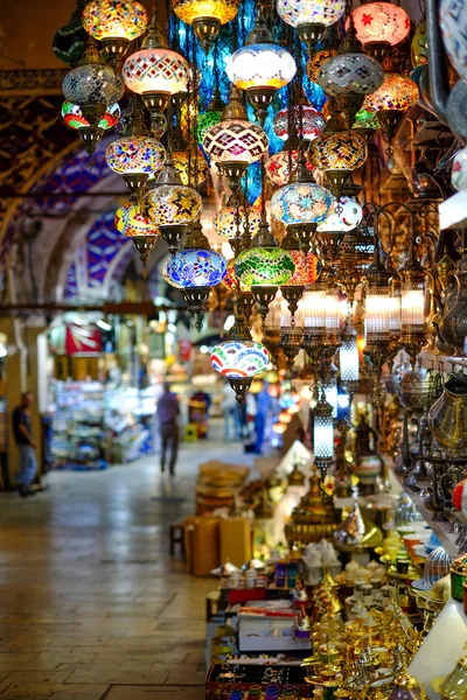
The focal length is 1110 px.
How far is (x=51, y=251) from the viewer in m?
15.3

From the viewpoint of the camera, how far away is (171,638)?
7.45 m

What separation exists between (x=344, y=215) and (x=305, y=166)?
2.00 feet

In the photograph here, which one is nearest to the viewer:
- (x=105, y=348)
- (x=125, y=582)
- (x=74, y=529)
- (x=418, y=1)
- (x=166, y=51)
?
(x=166, y=51)

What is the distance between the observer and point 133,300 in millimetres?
24125

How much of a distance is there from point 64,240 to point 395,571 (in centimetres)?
1064

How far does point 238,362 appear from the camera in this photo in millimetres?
3967

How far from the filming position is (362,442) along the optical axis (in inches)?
278

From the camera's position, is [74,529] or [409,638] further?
[74,529]

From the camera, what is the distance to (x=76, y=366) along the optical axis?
1955 cm

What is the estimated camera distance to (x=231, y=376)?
13.1 ft

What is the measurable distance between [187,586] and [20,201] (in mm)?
5264

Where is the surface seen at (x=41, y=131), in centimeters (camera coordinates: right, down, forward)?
(-202, -231, 1173)

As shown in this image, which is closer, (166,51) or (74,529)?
(166,51)

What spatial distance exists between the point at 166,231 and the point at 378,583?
2655 millimetres

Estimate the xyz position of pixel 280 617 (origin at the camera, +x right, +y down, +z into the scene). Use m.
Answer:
(0.24, 1.34, 5.57)

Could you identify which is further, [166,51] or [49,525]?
[49,525]

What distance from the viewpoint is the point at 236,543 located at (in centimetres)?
914

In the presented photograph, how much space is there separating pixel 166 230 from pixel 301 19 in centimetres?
99

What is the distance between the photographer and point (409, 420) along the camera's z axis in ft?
19.2

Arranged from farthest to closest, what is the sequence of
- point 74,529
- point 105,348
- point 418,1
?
point 105,348
point 74,529
point 418,1

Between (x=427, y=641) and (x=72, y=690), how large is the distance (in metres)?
3.54

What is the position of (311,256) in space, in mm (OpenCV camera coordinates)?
(309, -374, 4430)
